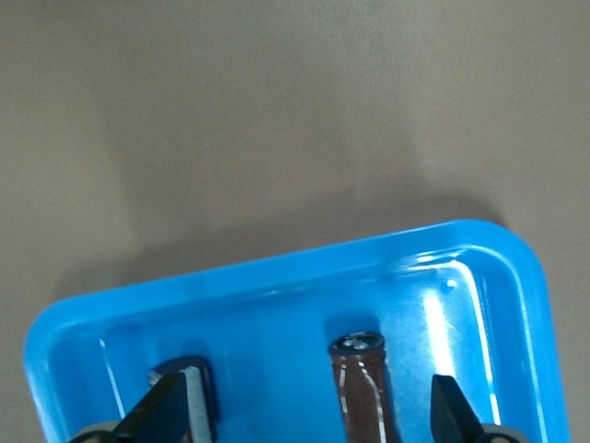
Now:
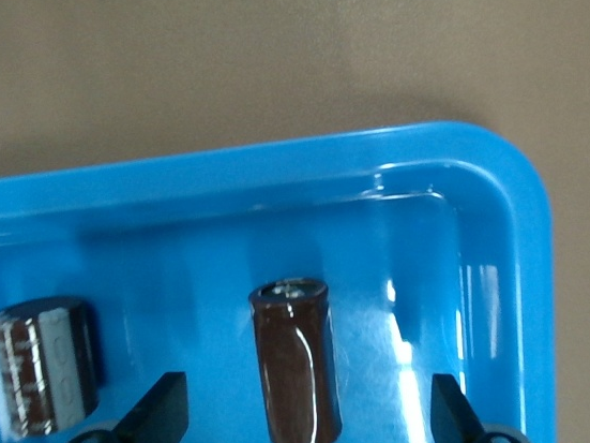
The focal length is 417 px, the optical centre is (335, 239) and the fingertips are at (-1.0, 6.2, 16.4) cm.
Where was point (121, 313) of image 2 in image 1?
[231, 366]
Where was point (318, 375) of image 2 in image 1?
[383, 406]
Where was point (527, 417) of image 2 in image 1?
[546, 428]
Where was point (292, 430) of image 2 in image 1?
out of view
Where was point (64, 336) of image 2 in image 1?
[198, 387]
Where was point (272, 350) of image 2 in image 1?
[348, 389]
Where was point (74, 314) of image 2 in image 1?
[202, 370]
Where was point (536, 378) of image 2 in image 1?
[549, 396]
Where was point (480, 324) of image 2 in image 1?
[502, 357]
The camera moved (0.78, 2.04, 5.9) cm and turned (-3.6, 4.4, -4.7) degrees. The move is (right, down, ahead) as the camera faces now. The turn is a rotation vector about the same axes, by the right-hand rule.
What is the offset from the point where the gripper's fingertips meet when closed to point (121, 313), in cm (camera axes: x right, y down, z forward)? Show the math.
In image 1: (231, 366)
Lens distortion: small
With the camera's turn undone = (231, 366) rotated by (3.6, -4.4, 4.7) degrees = (189, 330)
Shift in x = 189 - 121 = 68 px
Pixels from centre = 189 - 335 = -146 px
Depth = (focal length * move right - pixels from centre * move ahead) / shift = (417 * 0.78 - (-146) * 5.9) / 68 = (325.26 - (-861.4)) / 68 = 1186.66 / 68 = 17.5 cm
Right of the camera = (x - centre x) * depth / focal length = (121 - 335) * 17.5 / 417 = -9.0 cm
Down from the camera = (y - centre y) * depth / focal length = (313 - 239) * 17.5 / 417 = 3.1 cm
Offset = (right, down, depth) - fingertips = (-9.0, 3.1, 17.5) - (-1.0, 6.2, 16.4) = (-8.0, -3.1, 1.1) cm
Between the fingers? no
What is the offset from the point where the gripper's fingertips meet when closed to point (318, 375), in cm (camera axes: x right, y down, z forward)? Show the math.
In image 1: (383, 406)
Lens distortion: small
With the camera's turn undone = (383, 406) rotated by (3.6, -4.4, 4.7) degrees = (338, 378)
Shift in x = 338 - 318 = 20 px
Pixels from centre = 338 - 335 = 3 px
Depth = (focal length * move right - pixels from centre * move ahead) / shift = (417 * 0.78 - 3 * 5.9) / 20 = (325.26 - 17.7) / 20 = 307.56 / 20 = 15.4 cm
Right of the camera = (x - centre x) * depth / focal length = (318 - 335) * 15.4 / 417 = -0.6 cm
Down from the camera = (y - centre y) * depth / focal length = (375 - 239) * 15.4 / 417 = 5.0 cm
Offset = (right, down, depth) - fingertips = (-0.6, 5.0, 15.4) - (-1.0, 6.2, 16.4) = (0.4, -1.2, -1.0) cm
Between the fingers? maybe
